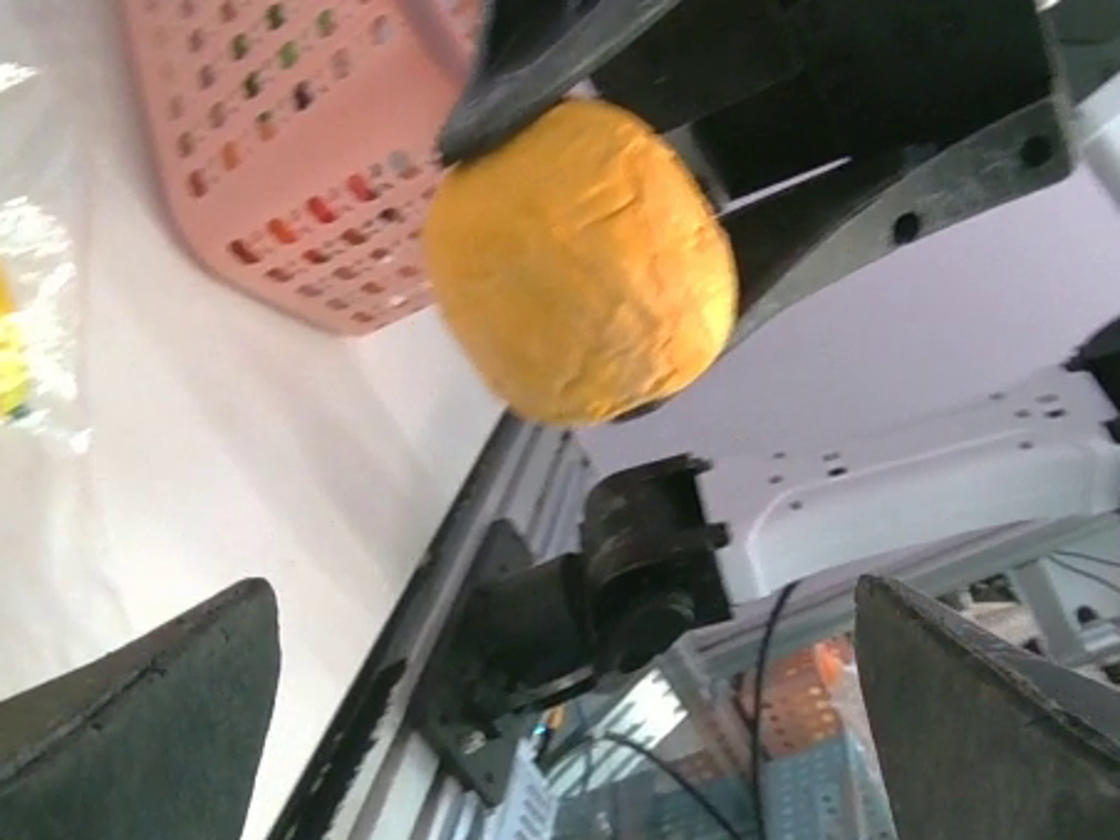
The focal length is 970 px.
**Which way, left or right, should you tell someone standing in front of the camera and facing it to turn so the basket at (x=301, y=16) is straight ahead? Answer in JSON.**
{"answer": "right"}

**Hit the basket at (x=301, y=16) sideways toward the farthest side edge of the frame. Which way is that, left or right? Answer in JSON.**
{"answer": "right"}

